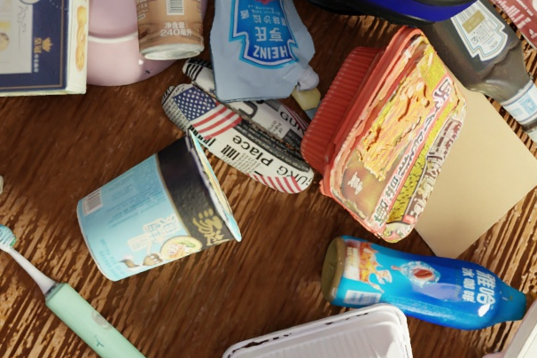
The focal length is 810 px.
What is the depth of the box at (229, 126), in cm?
77.2
